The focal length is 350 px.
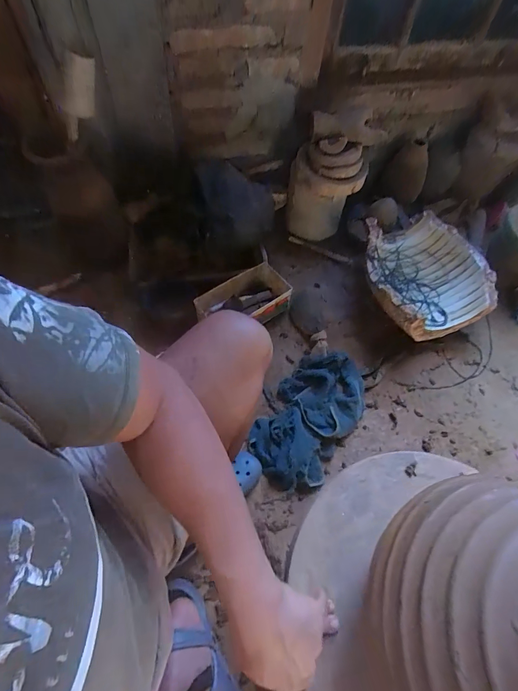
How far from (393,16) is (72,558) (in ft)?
4.05

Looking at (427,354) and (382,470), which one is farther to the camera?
(427,354)

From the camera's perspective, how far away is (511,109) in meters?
0.97

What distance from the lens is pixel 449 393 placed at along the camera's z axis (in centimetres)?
90.6

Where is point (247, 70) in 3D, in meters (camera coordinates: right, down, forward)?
(-0.027, -0.646, 0.816)

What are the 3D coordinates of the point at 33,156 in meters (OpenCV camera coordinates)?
(-0.532, -0.445, 0.821)

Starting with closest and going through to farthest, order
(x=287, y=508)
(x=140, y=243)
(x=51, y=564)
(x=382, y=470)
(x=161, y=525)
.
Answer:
(x=51, y=564) < (x=161, y=525) < (x=382, y=470) < (x=287, y=508) < (x=140, y=243)

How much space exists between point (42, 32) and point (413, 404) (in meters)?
1.17

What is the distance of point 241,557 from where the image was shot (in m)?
0.34

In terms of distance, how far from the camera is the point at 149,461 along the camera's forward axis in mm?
354

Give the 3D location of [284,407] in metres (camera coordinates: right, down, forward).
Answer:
(0.061, 0.149, 0.829)

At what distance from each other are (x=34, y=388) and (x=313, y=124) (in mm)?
898

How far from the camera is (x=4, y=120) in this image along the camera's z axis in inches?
33.69

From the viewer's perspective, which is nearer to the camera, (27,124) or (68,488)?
(68,488)

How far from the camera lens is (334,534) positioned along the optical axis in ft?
1.61

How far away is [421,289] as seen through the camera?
1.01 m

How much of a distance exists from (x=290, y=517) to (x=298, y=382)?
0.30 meters

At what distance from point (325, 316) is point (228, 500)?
730 millimetres

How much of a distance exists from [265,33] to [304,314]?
68.8cm

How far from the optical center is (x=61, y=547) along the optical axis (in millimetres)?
210

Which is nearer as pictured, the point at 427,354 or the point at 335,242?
the point at 427,354

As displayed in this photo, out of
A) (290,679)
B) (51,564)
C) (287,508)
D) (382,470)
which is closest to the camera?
(51,564)

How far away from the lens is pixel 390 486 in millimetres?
538
